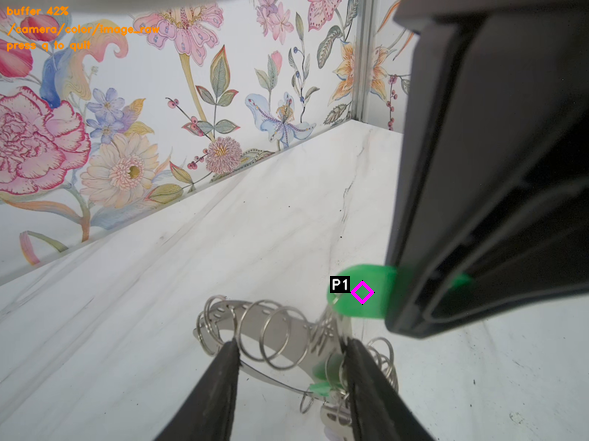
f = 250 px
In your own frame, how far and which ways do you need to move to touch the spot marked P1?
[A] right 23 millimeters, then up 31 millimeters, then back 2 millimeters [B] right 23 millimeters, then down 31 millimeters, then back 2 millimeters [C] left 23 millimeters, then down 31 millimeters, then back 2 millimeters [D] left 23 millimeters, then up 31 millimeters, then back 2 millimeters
A
